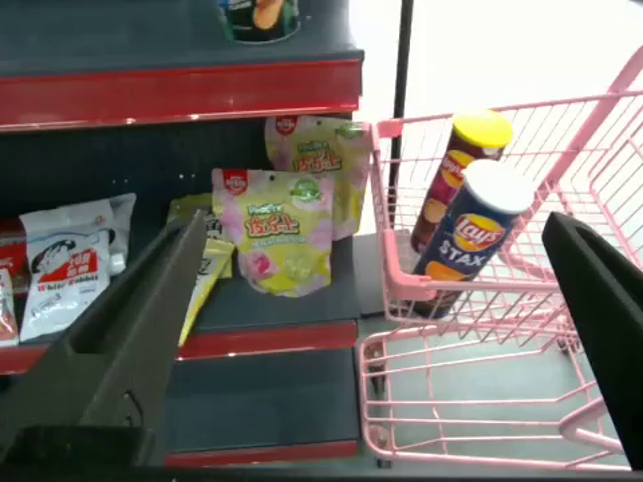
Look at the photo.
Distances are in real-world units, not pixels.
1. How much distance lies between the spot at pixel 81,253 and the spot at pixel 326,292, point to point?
About 397 mm
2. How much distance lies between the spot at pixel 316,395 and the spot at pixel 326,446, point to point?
About 105 mm
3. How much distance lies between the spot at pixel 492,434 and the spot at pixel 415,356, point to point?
About 262 mm
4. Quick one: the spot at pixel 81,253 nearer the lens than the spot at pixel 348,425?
Yes
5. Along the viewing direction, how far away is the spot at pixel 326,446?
About 921 mm
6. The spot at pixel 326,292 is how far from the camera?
About 694 mm
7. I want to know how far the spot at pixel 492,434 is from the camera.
About 1057 mm
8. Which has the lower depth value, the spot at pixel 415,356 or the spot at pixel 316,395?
The spot at pixel 316,395
